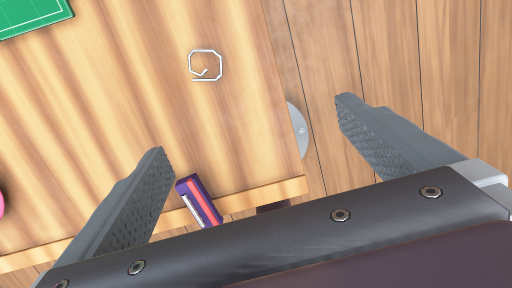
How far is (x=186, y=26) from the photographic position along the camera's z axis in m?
0.322

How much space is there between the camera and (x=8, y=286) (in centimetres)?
144.1

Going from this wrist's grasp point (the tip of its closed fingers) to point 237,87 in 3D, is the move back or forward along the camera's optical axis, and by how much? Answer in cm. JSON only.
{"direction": "forward", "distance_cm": 16.5}

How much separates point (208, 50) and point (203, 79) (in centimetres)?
3.3

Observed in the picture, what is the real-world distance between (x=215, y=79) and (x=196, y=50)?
0.038 metres

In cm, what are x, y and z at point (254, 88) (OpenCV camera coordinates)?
(-0.2, -6.7, 35.2)

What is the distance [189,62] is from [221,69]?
0.037 metres

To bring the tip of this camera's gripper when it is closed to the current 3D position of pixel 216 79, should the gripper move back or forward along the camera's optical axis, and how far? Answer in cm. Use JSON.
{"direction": "forward", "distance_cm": 15.7}

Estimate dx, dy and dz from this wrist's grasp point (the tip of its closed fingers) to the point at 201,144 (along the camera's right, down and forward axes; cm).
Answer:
(-6.8, 0.5, 19.3)

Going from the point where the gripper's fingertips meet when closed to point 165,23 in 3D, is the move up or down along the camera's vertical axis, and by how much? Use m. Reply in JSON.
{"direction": "up", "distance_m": 0.128}

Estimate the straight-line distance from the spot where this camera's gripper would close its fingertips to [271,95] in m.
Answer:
0.181

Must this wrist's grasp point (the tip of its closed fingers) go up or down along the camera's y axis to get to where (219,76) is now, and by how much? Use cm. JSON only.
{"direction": "up", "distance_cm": 7.5}

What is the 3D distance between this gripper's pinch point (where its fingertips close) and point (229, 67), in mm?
180

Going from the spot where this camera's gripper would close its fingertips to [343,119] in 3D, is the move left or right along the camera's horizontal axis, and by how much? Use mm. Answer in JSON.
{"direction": "right", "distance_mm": 53}

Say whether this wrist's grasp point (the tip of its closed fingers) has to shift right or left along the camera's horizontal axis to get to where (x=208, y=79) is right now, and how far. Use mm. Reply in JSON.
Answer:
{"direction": "left", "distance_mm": 53}

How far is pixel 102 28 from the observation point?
0.320 metres

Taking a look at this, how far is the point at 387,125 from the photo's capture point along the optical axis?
121mm

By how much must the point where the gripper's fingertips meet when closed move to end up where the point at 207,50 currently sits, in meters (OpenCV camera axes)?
(-0.052, -0.102, 0.144)

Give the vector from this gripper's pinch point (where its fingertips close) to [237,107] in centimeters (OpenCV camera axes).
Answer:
(-2.0, -4.1, 17.5)

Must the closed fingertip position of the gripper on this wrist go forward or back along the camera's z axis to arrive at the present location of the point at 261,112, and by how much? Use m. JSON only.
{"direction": "forward", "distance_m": 0.179}
